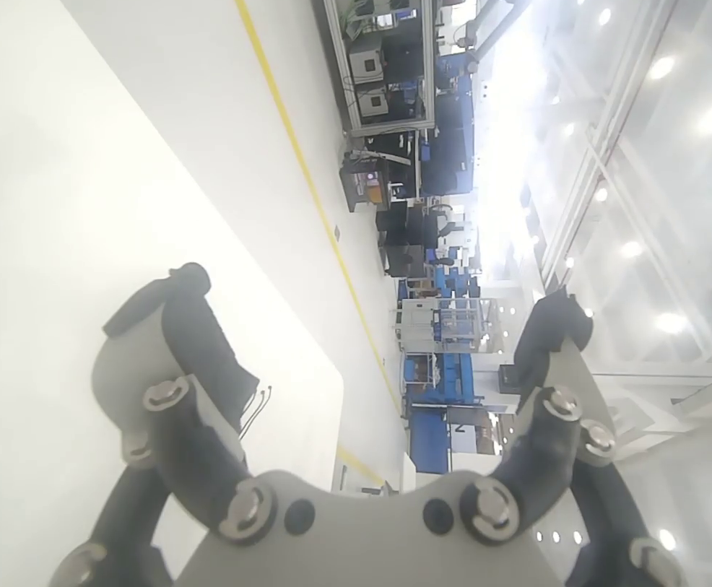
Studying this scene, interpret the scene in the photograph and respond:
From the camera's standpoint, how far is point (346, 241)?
128.65 inches

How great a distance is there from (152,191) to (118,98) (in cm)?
8.1

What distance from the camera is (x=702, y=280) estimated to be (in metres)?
3.812

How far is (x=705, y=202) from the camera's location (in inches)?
142.31

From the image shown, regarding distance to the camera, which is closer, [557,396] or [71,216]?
[557,396]

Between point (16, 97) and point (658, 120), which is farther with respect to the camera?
point (658, 120)

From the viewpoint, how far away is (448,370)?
5.851 m

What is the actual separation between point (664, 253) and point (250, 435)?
19.053ft

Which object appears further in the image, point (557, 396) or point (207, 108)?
point (207, 108)

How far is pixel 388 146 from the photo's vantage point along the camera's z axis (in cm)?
335.1

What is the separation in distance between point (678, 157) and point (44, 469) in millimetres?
6029

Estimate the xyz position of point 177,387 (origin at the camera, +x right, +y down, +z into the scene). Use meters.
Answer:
(-0.042, 0.022, 0.079)

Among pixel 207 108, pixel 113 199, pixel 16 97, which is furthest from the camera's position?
pixel 207 108

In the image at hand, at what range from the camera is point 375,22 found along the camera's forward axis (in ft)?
8.649

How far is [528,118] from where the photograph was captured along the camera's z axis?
534.4 centimetres

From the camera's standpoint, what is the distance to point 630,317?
4.898 m

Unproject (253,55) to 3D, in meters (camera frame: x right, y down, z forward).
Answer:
(-0.537, -1.272, 1.737)

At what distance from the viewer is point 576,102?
5001 millimetres

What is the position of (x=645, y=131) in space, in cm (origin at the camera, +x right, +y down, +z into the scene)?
(415.3, -231.1, 426.4)

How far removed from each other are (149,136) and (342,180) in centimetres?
296.3

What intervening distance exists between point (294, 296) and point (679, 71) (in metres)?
5.459

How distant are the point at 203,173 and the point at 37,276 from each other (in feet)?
4.288

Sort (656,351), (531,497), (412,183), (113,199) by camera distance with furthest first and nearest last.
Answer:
(656,351) > (412,183) > (113,199) > (531,497)
